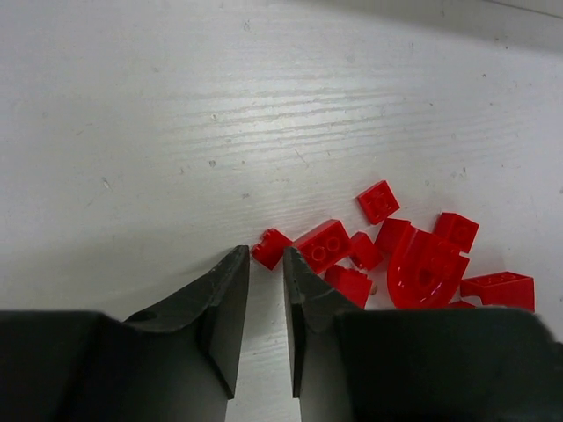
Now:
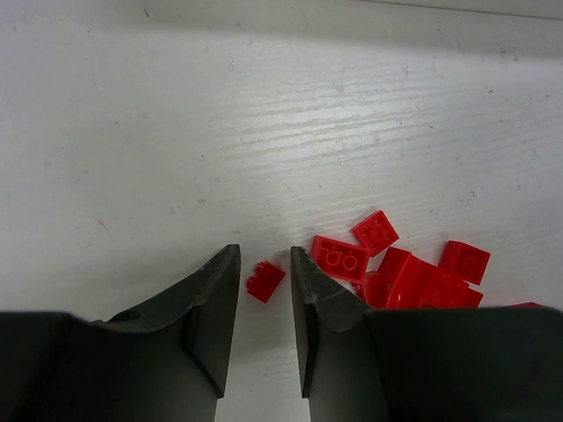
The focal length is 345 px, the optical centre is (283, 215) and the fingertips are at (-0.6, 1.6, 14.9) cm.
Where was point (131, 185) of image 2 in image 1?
[139, 142]
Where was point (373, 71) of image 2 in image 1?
[382, 46]
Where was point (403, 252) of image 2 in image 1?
[402, 222]
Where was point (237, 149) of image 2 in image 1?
[249, 112]
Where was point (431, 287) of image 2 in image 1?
[428, 253]
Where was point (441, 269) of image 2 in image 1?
[436, 236]
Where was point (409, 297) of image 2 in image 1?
[408, 263]
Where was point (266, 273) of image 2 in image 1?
[273, 241]
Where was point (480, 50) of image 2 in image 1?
[477, 35]
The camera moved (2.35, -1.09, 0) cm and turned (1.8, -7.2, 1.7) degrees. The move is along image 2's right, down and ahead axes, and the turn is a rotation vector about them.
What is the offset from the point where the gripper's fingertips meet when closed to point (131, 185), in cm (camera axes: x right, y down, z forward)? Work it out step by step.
Match in image 1: (139, 142)
Lens distortion: small
With the camera's turn undone = (139, 142) rotated by (-1.8, 7.2, -1.7) degrees = (186, 160)
Disparity in x = 186 - 131 = 55 px
Pixels from centre = 186 - 283 = -97 px
Depth = (focal length × move right - pixels from centre × move ahead) / disparity = (345 × 2.35 - (-97) × 0) / 55 = (810.75 - 0) / 55 = 810.75 / 55 = 14.7 cm
Right of the camera = (x - centre x) × depth / focal length = (131 - 283) × 14.7 / 345 = -6.5 cm
Down from the camera = (y - centre y) × depth / focal length = (185 - 215) × 14.7 / 345 = -1.3 cm
Offset = (right, down, depth) - fingertips = (-6.5, -1.3, 14.7) - (-0.6, 1.6, 14.9) = (-5.9, -2.9, -0.2) cm
Between the fingers? no
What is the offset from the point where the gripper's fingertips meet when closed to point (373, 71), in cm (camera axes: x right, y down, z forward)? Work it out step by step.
Match in image 1: (382, 46)
Lens distortion: small
With the camera's turn undone = (382, 46) rotated by (-1.8, 7.2, -1.7) degrees = (424, 49)
Disparity in x = 424 - 373 = 51 px
Pixels from centre = 424 - 283 = 141 px
Depth = (focal length × move right - pixels from centre × move ahead) / disparity = (345 × 2.35 - 141 × 0) / 51 = (810.75 - 0) / 51 = 810.75 / 51 = 15.9 cm
Right of the camera = (x - centre x) × depth / focal length = (373 - 283) × 15.9 / 345 = 4.1 cm
Down from the camera = (y - centre y) × depth / focal length = (71 - 215) × 15.9 / 345 = -6.6 cm
Offset = (right, down, depth) - fingertips = (4.1, -6.6, 15.9) - (-0.6, 1.6, 14.9) = (4.7, -8.2, 1.0) cm
Between the fingers? no
